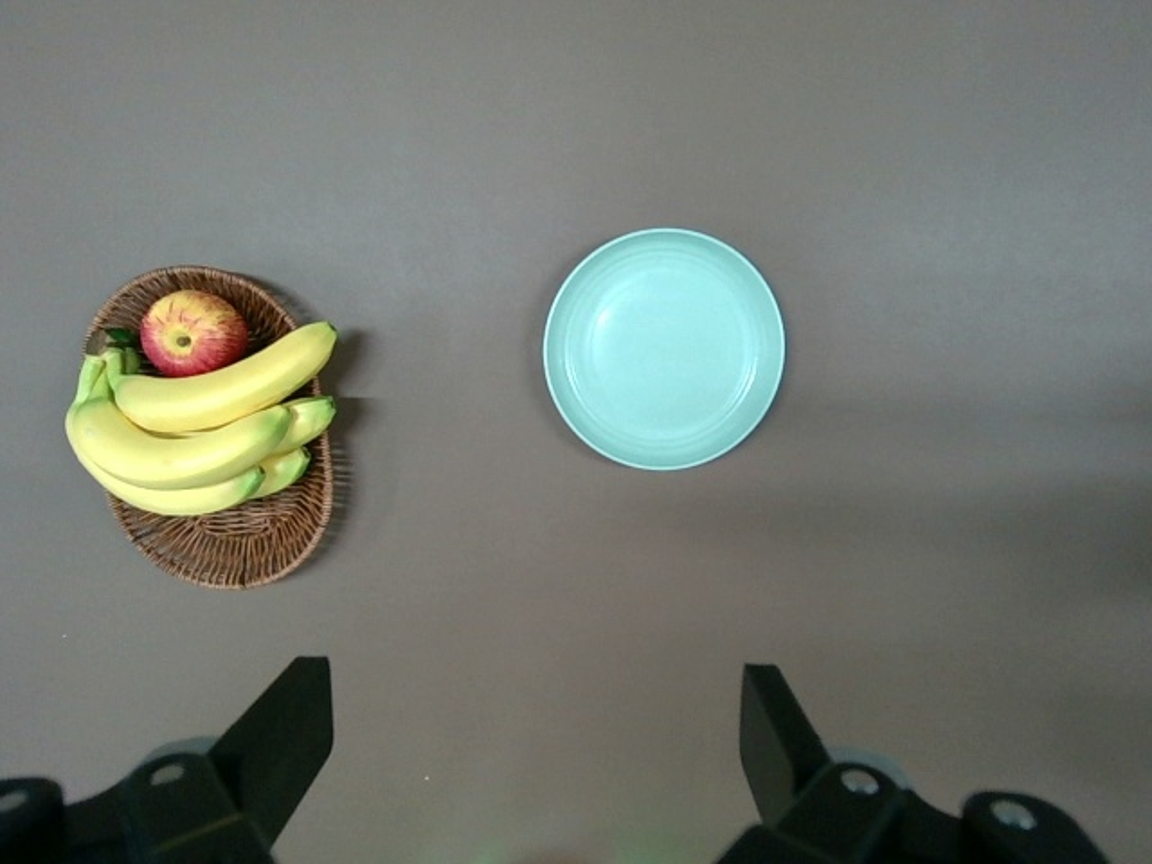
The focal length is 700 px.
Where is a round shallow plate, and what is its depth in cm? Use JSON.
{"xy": [666, 328], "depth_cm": 59.1}
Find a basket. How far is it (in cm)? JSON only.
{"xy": [249, 544], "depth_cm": 63.0}
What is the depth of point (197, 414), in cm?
53.1
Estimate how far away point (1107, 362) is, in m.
0.59
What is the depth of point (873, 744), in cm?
65.9
